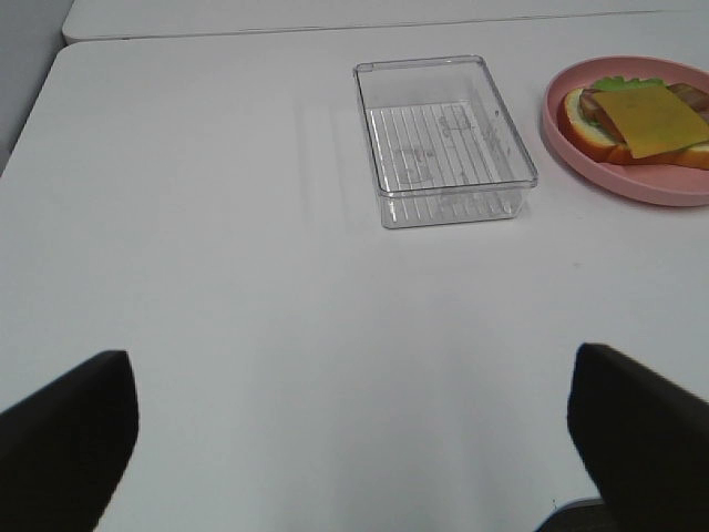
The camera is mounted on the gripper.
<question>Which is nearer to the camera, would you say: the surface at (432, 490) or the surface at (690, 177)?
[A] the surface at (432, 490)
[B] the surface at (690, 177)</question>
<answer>A</answer>
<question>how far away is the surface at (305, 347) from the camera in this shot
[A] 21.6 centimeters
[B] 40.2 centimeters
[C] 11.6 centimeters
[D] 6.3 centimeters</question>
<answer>B</answer>
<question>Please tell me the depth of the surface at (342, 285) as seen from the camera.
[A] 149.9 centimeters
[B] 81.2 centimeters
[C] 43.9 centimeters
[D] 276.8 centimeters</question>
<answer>C</answer>
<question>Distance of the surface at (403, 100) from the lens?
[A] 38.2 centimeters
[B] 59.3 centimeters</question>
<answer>B</answer>
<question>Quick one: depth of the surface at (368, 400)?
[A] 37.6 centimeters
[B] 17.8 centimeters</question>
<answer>A</answer>
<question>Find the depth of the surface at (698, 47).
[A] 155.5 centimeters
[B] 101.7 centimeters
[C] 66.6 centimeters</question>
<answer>C</answer>
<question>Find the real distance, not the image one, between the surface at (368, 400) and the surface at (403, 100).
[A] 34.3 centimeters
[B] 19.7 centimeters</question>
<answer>A</answer>
